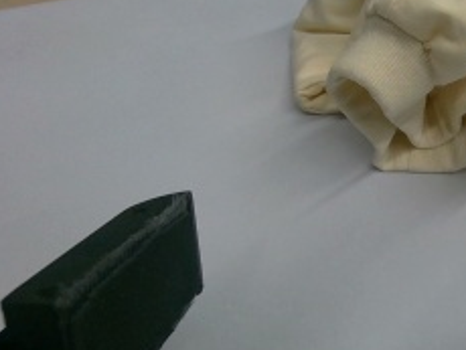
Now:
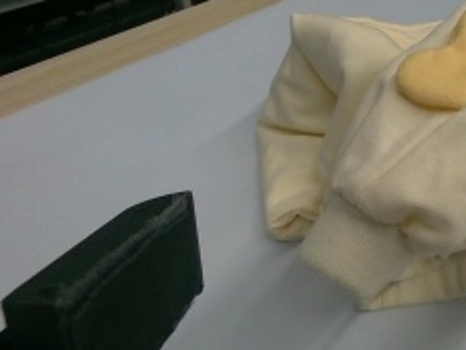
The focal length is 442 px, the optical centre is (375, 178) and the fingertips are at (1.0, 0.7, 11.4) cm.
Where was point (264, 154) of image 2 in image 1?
[297, 48]
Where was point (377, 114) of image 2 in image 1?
out of view
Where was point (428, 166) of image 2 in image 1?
out of view
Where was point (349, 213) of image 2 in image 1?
[381, 30]
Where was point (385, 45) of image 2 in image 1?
out of view
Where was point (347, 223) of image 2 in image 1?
[378, 37]
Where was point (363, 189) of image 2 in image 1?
[396, 1]
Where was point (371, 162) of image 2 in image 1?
out of view
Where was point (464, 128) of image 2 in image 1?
out of view
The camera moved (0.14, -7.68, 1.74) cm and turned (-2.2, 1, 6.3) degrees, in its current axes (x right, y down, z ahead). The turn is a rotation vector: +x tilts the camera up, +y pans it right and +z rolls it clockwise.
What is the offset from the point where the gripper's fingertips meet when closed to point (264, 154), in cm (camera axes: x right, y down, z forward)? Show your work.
Same point in image 1: (297, 48)
Lens distortion: small
With the camera's turn undone = (297, 48) rotated by (2.2, -1, -6.3) degrees = (273, 39)
Shift in y = 39 - 154 = -115 px
Pixels from centre = 39 - 178 = -139 px
Depth = (focal length * move down - pixels from centre * move ahead) / shift = (442 * (-7.68) - (-139) * 1.74) / (-115) = (-3394.56 - (-241.86)) / (-115) = -3152.7 / (-115) = 27.4 cm
Right of the camera = (x - centre x) * depth / focal length = (264 - 375) * 27.4 / 442 = -6.9 cm
Down from the camera = (y - centre y) * depth / focal length = (154 - 178) * 27.4 / 442 = -1.5 cm
From the fingertips = (right, down, depth) - fingertips = (-6.9, -1.5, 27.4) - (1.0, 0.7, 11.4) = (-7.9, -2.2, 16.0) cm
If I closed now, would that point be between the fingertips? no
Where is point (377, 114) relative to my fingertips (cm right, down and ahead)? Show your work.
Same point in image 1: out of view, so can't triangulate
Depth by eye ~ 15.7 cm
Right of the camera = (x - centre x) * depth / focal length = (377 - 375) * 15.7 / 442 = 0.1 cm
Down from the camera = (y - centre y) * depth / focal length = (114 - 178) * 15.7 / 442 = -2.3 cm
From the fingertips = (right, down, depth) - fingertips = (0.1, -2.3, 15.7) - (1.0, 0.7, 11.4) = (-0.9, -3.0, 4.3) cm
If I closed now, would that point be between the fingertips? no
